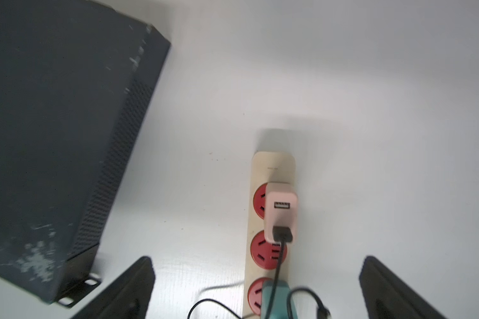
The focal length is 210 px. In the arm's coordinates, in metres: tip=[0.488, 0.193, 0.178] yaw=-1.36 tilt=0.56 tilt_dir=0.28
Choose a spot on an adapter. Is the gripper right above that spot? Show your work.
Adapter: at (281, 197)
Going straight down, the gripper lands at: (262, 221)
Gap right in the image ≈ 0.016 m
Gap up in the image ≈ 0.018 m
Image right, in the arm's axes = (cos(yaw), sin(yaw)) = (cos(-1.36), sin(-1.36)) = (0.209, -0.978)
Image up, in the arm's axes = (-sin(yaw), cos(yaw)) = (0.978, 0.209)
Move = gap right × image right + gap up × image up = 0.016 × (0.209, -0.978) + 0.018 × (0.978, 0.209) = (0.021, -0.012) m
Goal = tip + move = (0.488, 0.193) + (0.021, -0.012) = (0.509, 0.181) m
Length of the move = √(0.021² + (-0.012)²) = 0.024 m
Lined up (within 0.02 m)? 0.024 ≥ 0.02, so no
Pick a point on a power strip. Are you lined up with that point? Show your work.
Power strip: at (273, 166)
Going straight down, the gripper lands at: (262, 221)
Gap right in the image ≈ 0.010 m
Gap up in the image ≈ 0.042 m
Image right, in the arm's axes = (cos(yaw), sin(yaw)) = (cos(-1.36), sin(-1.36)) = (0.209, -0.978)
Image up, in the arm's axes = (-sin(yaw), cos(yaw)) = (0.978, 0.209)
Move = gap right × image right + gap up × image up = 0.010 × (0.209, -0.978) + 0.042 × (0.978, 0.209) = (0.043, -0.001) m
Goal = tip + move = (0.488, 0.193) + (0.043, -0.001) = (0.531, 0.192) m
Length of the move = √(0.043² + (-0.001)²) = 0.043 m
Lined up (within 0.02 m)? 0.043 ≥ 0.02, so no
